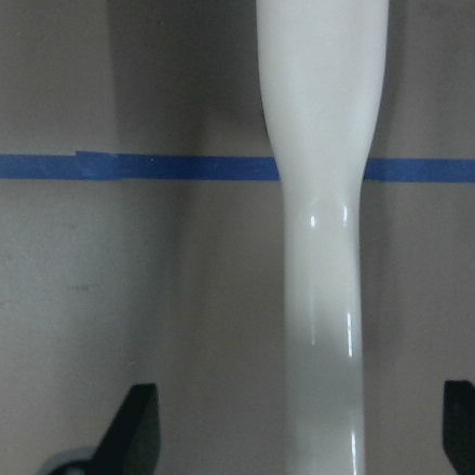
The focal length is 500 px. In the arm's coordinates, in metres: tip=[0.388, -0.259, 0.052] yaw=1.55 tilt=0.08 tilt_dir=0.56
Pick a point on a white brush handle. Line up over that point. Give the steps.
White brush handle: at (321, 4)
Going straight down, the gripper lands at: (299, 397)
Error right in the image ≈ 0.008 m
Error up in the image ≈ 0.119 m
Image right, in the arm's axes = (cos(yaw), sin(yaw)) = (cos(1.55), sin(1.55)) = (0.021, 1.000)
Image up, in the arm's axes = (-sin(yaw), cos(yaw)) = (-1.000, 0.021)
Move = error right × image right + error up × image up = 0.008 × (0.021, 1.000) + 0.119 × (-1.000, 0.021) = (-0.119, 0.010) m
New position = tip + move = (0.388, -0.259) + (-0.119, 0.010) = (0.269, -0.249) m
Length of the move = √((-0.119)² + 0.010²) = 0.119 m
Lined up to begin with (within 0.02 m)? 0.119 ≥ 0.02, so no
